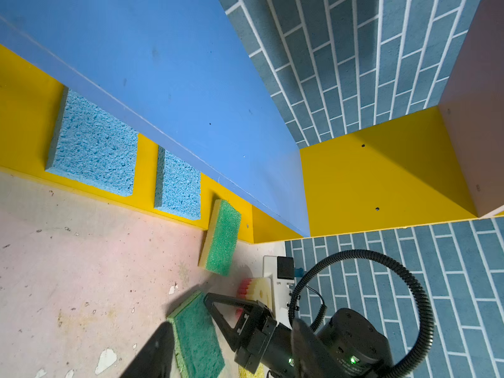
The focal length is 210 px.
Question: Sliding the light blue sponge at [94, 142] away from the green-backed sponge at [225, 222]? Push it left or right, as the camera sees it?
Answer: left

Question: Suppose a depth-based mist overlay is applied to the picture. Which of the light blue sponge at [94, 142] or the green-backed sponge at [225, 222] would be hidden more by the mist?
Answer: the green-backed sponge

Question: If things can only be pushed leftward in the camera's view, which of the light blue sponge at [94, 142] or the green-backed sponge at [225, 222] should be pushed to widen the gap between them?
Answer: the light blue sponge

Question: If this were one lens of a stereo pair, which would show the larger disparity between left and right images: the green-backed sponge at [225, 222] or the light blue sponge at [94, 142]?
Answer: the light blue sponge

